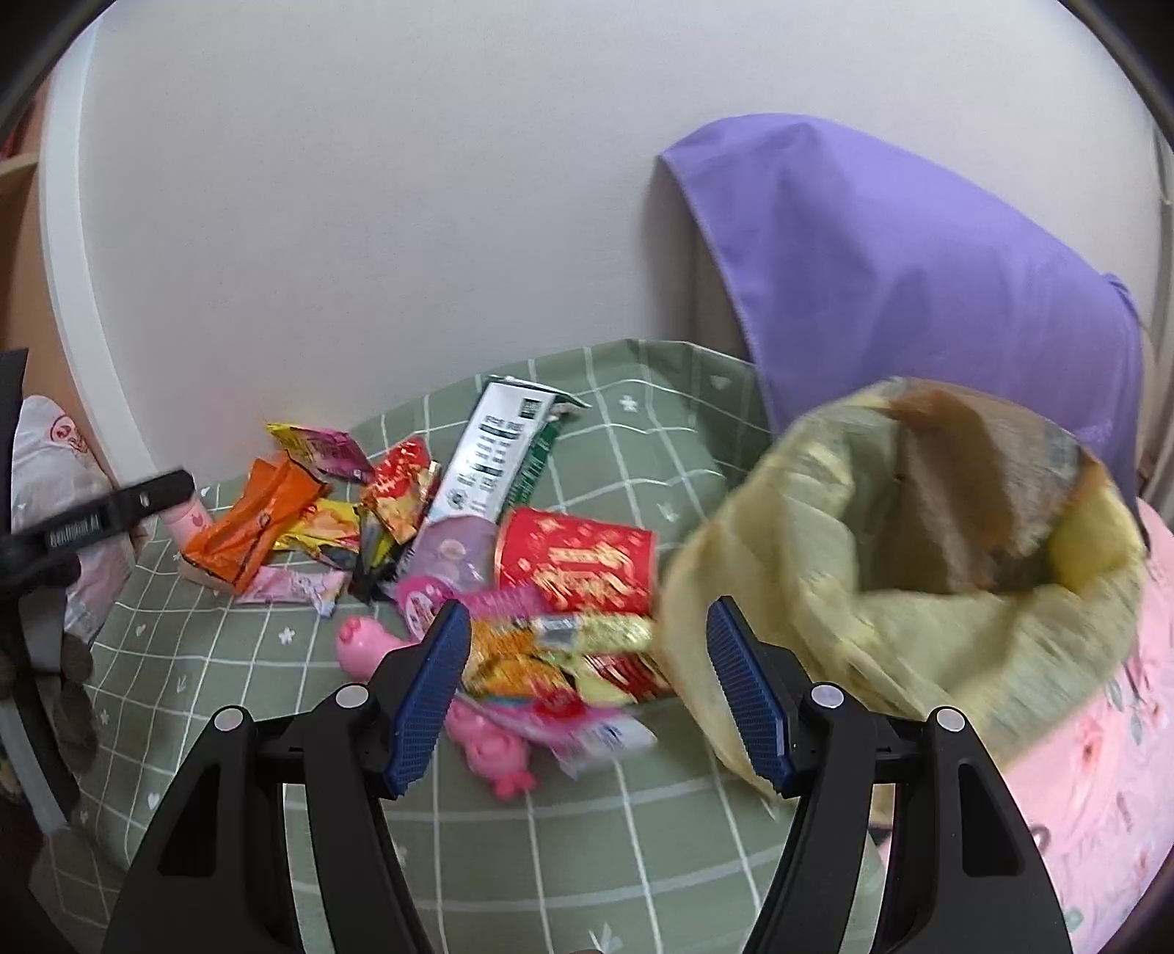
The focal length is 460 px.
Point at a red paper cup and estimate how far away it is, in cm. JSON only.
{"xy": [580, 562], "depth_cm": 23.9}
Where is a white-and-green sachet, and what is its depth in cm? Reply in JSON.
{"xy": [500, 456], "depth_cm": 30.3}
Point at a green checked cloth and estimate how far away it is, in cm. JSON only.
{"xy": [514, 845], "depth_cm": 17.0}
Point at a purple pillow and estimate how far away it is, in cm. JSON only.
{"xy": [918, 272], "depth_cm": 24.2}
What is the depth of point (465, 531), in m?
0.265
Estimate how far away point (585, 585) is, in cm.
23.5
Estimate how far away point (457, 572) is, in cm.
25.3
